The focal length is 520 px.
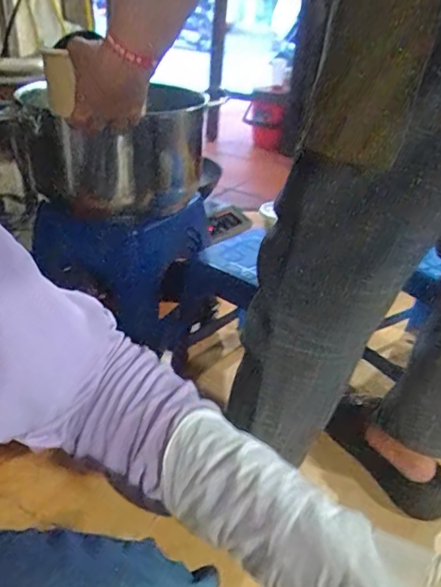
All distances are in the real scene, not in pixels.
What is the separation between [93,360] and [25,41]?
1.306 metres

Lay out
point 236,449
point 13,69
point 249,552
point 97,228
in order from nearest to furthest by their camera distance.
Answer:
point 249,552, point 236,449, point 97,228, point 13,69

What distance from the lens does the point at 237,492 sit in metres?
0.274

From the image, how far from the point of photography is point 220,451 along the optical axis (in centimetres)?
29.5

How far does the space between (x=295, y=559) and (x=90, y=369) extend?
7.00 inches

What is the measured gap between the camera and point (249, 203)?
2.182m

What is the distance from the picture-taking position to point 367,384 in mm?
1024

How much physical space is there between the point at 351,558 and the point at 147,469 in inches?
5.66

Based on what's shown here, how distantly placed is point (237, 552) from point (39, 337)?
160 millimetres

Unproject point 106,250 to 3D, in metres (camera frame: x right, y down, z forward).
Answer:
(-0.204, -0.077, 0.926)

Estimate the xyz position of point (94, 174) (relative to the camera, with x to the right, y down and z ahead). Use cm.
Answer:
(-20.3, -19.2, 84.1)

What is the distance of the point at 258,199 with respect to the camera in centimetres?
219.2

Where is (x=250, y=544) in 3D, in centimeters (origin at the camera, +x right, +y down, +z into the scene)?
(1.5, 12.6, 25.8)

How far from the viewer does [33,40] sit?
4.527ft

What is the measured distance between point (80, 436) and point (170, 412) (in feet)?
0.263

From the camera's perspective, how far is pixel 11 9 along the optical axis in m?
1.239

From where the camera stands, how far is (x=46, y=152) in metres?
0.860

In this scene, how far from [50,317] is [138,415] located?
8.6cm

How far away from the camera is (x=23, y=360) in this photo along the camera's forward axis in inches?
11.10

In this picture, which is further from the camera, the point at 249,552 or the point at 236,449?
the point at 236,449

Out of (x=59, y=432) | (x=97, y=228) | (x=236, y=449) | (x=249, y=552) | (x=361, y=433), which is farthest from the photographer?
(x=97, y=228)

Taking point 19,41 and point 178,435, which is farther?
point 19,41

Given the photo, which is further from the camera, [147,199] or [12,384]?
[147,199]
